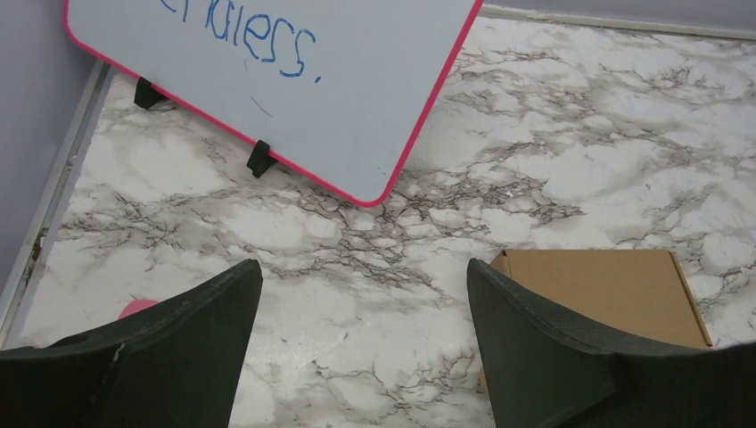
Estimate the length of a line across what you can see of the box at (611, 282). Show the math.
True size ≈ 18.7 cm
Edge pixels: (500, 253), (694, 304)
Apparent size = √((694 − 500)² + (304 − 253)²) = 201 px
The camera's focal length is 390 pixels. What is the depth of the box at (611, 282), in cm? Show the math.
Distance from the camera = focal length × true size / apparent size = 390 × 18.7 / 201 = 36.3 cm
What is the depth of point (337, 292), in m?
0.368
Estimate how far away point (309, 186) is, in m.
0.413
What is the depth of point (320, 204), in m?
0.406
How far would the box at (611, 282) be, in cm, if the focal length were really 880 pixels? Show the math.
Distance from the camera = focal length × true size / apparent size = 880 × 18.7 / 201 = 81.9 cm
